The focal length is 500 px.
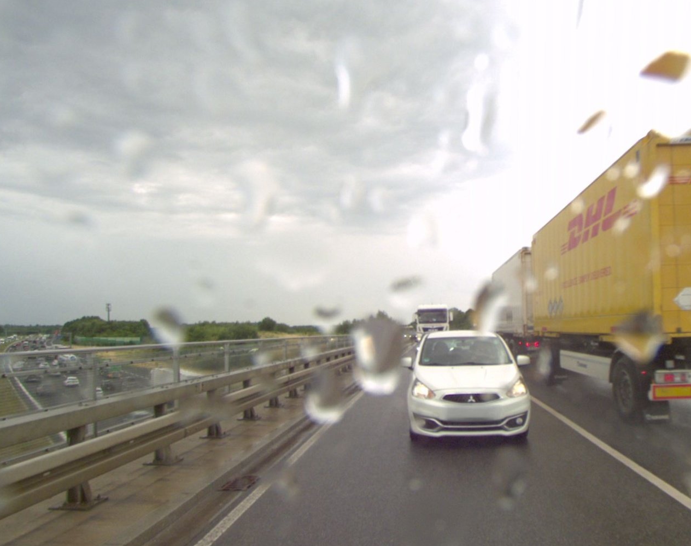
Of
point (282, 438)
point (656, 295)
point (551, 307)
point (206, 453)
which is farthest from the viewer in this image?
point (551, 307)

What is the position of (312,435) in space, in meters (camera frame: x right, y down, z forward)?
(-0.48, 2.60, 7.86)

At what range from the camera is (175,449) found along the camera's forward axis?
5.34 m

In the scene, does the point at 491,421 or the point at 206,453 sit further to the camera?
the point at 206,453

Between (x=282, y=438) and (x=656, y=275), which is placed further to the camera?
(x=282, y=438)

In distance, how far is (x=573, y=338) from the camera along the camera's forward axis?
937 cm

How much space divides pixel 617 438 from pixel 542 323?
239 inches

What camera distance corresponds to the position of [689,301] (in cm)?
482

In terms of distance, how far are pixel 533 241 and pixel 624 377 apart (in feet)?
19.9

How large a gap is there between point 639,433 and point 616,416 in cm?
138

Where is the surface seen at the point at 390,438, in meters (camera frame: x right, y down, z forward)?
(0.71, 2.53, 7.41)

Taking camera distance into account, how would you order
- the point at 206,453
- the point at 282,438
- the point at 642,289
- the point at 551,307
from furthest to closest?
the point at 551,307 → the point at 282,438 → the point at 206,453 → the point at 642,289

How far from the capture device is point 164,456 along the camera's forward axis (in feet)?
16.9

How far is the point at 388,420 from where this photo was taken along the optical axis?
347 inches

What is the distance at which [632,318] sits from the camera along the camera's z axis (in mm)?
6312

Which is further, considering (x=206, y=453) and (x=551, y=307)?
(x=551, y=307)

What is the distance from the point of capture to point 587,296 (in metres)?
8.29

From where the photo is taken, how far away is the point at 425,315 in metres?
37.8

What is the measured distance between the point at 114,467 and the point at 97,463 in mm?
339

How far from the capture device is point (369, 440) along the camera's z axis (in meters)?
7.33

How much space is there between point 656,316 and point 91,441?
615cm

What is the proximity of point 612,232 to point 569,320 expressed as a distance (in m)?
2.85

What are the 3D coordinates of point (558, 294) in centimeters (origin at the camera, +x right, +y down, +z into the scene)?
(469, 44, 1031)
